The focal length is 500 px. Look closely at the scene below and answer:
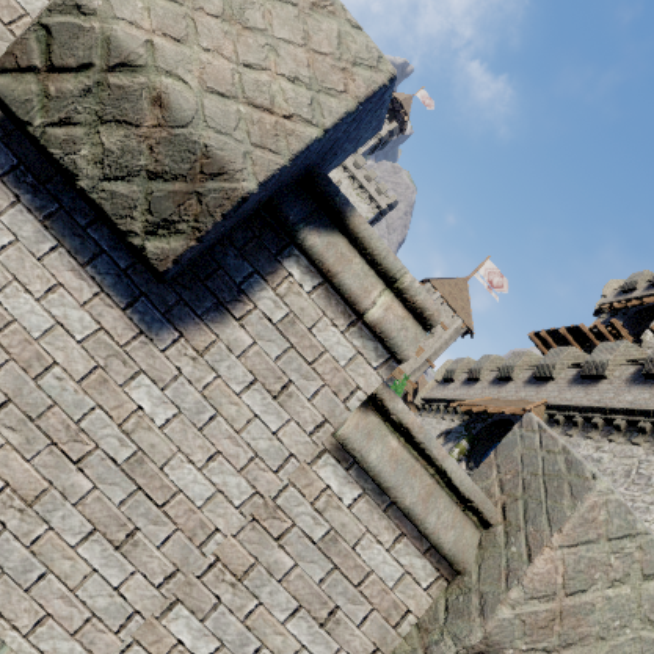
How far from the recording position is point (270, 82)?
2.74m

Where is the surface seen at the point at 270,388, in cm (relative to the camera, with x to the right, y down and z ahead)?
(-35, 38, 307)

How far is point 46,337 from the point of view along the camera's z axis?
2.78 m

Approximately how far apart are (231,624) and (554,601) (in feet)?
6.17

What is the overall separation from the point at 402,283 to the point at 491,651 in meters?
2.24

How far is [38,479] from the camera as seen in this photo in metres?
2.69

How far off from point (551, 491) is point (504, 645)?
3.28ft

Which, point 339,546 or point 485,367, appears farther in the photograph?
point 485,367

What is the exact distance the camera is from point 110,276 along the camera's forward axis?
9.53 feet

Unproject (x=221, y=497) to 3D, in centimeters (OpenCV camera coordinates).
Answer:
(-62, 101, 293)

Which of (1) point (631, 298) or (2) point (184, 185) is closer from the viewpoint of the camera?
(2) point (184, 185)

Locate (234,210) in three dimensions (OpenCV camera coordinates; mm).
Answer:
(-496, -617, 2691)

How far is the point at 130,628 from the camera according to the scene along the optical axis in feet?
8.93

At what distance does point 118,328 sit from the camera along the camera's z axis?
2883 mm

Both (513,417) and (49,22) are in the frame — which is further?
(513,417)

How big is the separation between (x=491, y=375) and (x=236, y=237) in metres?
27.1

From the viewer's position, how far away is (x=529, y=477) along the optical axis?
3576 millimetres

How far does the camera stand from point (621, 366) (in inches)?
787

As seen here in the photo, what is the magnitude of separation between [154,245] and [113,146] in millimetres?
539

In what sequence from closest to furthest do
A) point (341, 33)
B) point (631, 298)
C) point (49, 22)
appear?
point (49, 22), point (341, 33), point (631, 298)

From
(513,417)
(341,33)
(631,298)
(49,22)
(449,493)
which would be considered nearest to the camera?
(49,22)

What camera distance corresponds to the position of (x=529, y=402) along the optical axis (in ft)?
73.8

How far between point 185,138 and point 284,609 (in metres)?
2.74
